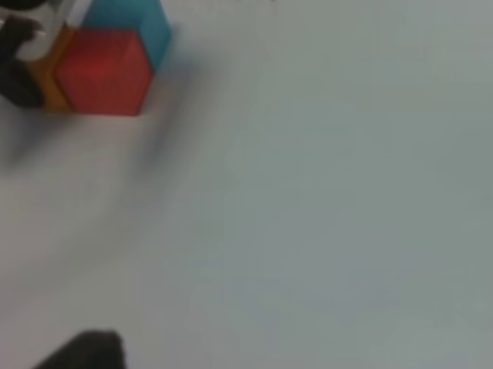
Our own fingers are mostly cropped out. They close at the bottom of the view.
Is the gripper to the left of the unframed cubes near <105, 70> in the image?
no
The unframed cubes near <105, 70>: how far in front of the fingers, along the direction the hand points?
approx. 33.8 cm
